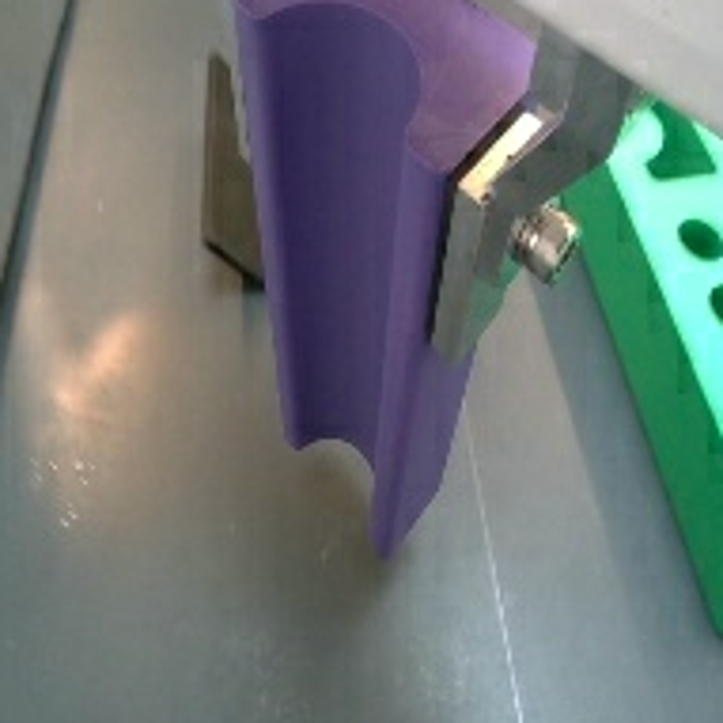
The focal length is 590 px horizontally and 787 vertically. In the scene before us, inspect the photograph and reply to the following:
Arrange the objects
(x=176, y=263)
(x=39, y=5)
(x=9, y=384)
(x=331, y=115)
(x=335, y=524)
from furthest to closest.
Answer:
(x=39, y=5)
(x=176, y=263)
(x=9, y=384)
(x=335, y=524)
(x=331, y=115)

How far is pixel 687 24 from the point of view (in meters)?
0.06

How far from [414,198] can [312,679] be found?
18.7 centimetres

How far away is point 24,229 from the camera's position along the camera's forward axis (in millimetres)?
347

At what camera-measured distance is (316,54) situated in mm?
134

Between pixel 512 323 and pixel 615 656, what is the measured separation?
13.3 cm

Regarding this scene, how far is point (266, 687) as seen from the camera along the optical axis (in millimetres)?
248

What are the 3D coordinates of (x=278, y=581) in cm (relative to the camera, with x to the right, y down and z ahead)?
(-3.8, 7.4, 26.7)

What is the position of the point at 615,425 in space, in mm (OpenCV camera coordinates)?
(128, 24, 304)

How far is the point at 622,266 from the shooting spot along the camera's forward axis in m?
0.31

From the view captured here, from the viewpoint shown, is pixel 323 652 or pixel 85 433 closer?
pixel 323 652

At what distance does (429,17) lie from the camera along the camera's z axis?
0.12m

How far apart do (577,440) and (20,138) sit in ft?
1.16

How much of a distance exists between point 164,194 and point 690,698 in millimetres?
335

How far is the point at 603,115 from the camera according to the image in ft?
0.31

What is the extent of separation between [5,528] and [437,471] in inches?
8.00

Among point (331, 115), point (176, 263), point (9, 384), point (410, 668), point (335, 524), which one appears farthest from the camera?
point (176, 263)

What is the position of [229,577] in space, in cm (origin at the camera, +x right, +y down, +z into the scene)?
(-6.0, 7.3, 26.7)

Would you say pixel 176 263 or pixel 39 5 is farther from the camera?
pixel 39 5

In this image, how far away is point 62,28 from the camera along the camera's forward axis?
1.405 ft

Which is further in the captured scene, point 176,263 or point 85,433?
point 176,263

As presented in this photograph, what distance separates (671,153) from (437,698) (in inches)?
10.45

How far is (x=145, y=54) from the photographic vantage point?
41.7 centimetres
